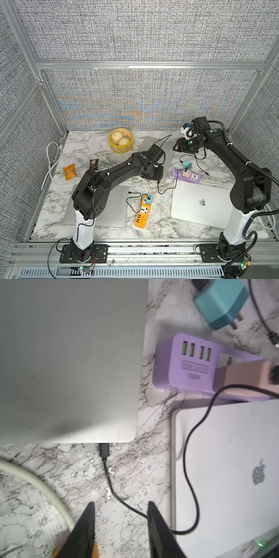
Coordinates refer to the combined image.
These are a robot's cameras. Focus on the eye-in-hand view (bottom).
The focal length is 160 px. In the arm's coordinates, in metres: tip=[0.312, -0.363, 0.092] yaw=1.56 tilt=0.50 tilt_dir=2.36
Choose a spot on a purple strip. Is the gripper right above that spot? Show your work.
Purple strip: pixel (187, 361)
Spot straight below the gripper: (91, 463)
Error right in the image ≈ 0.092 m
Error up in the image ≈ 0.098 m
Image right, in the arm's axes = (cos(yaw), sin(yaw)) = (cos(1.56), sin(1.56)) = (0.011, 1.000)
Image up, in the arm's axes = (-sin(yaw), cos(yaw)) = (-1.000, 0.011)
Move = error right * image right + error up * image up = 0.092 * (0.011, 1.000) + 0.098 * (-1.000, 0.011) = (-0.097, 0.093) m
Goal = tip + move = (0.312, -0.363) + (-0.097, 0.093) = (0.215, -0.270) m
Distance to move = sqrt((-0.097)^2 + 0.093^2) = 0.134 m
Lined up (within 0.02 m)? 0.134 >= 0.02, so no
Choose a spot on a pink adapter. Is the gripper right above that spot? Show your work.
Pink adapter: pixel (242, 378)
Spot straight below the gripper: (91, 463)
Error right in the image ≈ 0.128 m
Error up in the image ≈ 0.080 m
Image right, in the arm's axes = (cos(yaw), sin(yaw)) = (cos(1.56), sin(1.56)) = (0.011, 1.000)
Image up, in the arm's axes = (-sin(yaw), cos(yaw)) = (-1.000, 0.011)
Move = error right * image right + error up * image up = 0.128 * (0.011, 1.000) + 0.080 * (-1.000, 0.011) = (-0.079, 0.129) m
Goal = tip + move = (0.312, -0.363) + (-0.079, 0.129) = (0.233, -0.234) m
Distance to move = sqrt((-0.079)^2 + 0.129^2) = 0.151 m
Lined up (within 0.02 m)? 0.151 >= 0.02, so no
